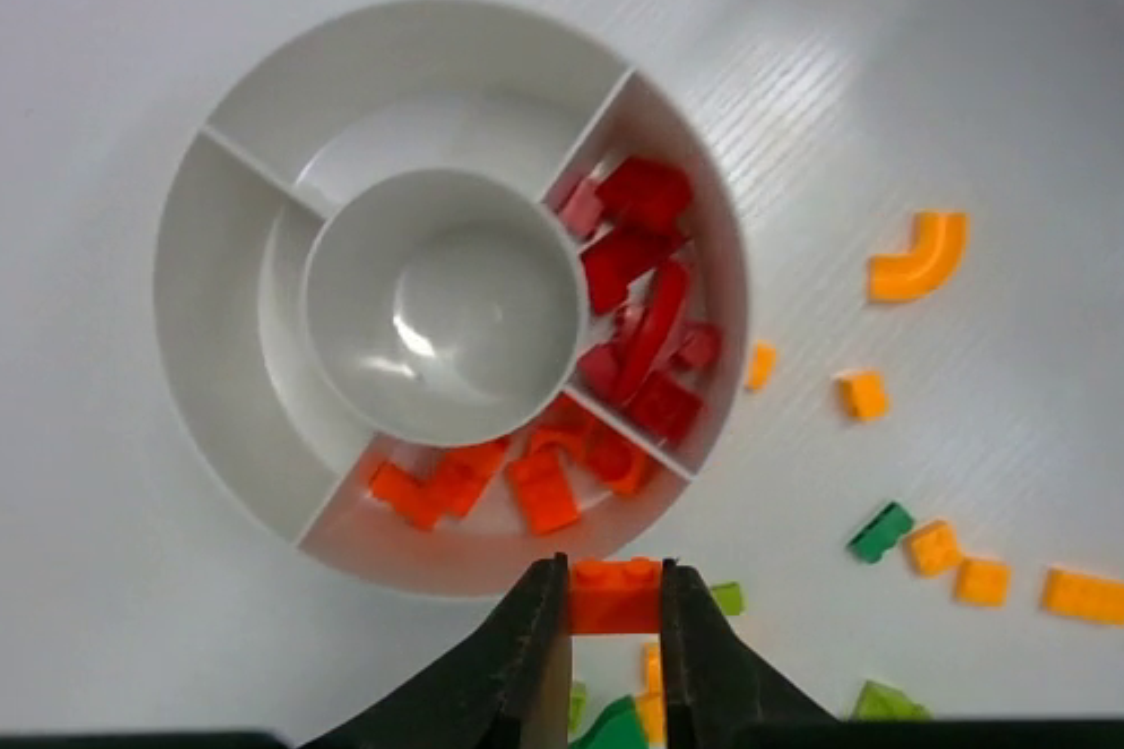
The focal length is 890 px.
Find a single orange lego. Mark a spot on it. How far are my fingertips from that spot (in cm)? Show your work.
Where the fingertips would meet: at (617, 582), depth ≈ 14.9 cm
Single orange lego: at (616, 591), depth ≈ 14.5 cm
Ahead = object depth − fingertip depth = 14.5 − 14.9 = -0.4 cm
Right of the fingertips ≈ 0.0 cm
Down from the fingertips ≈ 0.1 cm
Straight-line distance = √(ahead² + right² + down²) = √((-0.4)² + 0.0² + 0.1²) = 0.4 cm
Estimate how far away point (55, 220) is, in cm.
29.1
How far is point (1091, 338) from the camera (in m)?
0.331
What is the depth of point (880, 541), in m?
0.328
